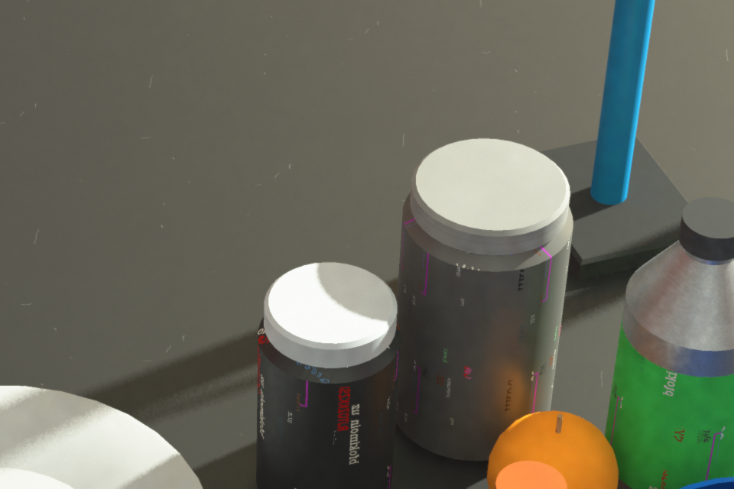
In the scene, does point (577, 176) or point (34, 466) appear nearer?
point (34, 466)

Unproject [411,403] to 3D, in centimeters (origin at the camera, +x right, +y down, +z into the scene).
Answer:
(2.2, 7.8, 110.0)

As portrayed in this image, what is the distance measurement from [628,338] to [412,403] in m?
0.119

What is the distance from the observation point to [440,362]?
107.0 centimetres

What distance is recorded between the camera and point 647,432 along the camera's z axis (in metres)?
1.054

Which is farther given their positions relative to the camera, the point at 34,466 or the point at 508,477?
the point at 34,466

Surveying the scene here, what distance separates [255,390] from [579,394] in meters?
0.166

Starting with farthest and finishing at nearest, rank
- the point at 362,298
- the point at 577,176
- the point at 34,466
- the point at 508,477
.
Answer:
the point at 577,176, the point at 34,466, the point at 362,298, the point at 508,477

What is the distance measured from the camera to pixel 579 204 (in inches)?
49.30

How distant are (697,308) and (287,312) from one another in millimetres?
185

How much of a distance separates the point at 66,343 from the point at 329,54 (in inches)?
11.98

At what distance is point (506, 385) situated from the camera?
1.075 metres

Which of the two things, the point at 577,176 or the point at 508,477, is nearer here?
the point at 508,477

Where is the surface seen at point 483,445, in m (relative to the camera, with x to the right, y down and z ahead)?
(0.057, 0.098, 1.098)

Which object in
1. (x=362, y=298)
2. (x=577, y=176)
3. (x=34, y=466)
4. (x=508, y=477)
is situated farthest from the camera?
(x=577, y=176)

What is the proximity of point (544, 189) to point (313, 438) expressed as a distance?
0.515 ft

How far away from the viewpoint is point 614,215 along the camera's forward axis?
49.03 inches

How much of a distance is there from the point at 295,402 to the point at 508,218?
0.128 meters

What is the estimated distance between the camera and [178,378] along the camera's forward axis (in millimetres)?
1150

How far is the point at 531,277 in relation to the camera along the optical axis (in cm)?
103.6

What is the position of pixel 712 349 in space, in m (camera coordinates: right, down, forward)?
(0.155, 0.047, 1.013)

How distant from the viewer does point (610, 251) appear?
1221mm

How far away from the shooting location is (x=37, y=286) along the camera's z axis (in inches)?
47.32
